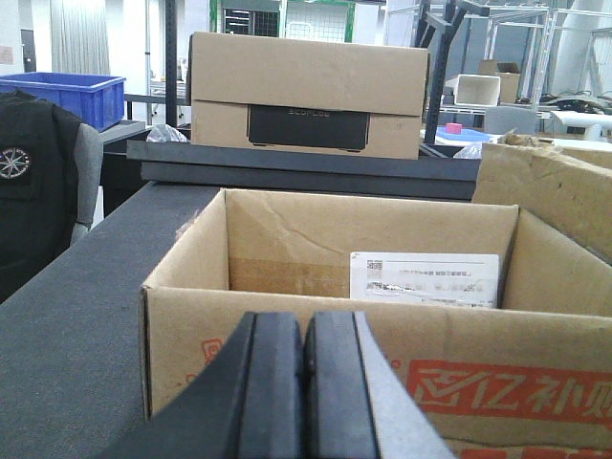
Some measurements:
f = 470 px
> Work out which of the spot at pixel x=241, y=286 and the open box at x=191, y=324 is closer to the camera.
the open box at x=191, y=324
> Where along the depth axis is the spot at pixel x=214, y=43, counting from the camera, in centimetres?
about 90.3 centimetres
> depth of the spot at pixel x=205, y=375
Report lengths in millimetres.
about 80 millimetres
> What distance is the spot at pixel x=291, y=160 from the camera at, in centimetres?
about 93.6 centimetres
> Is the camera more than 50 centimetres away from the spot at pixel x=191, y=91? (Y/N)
Y
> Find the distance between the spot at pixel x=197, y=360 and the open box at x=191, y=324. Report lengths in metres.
about 0.020 metres
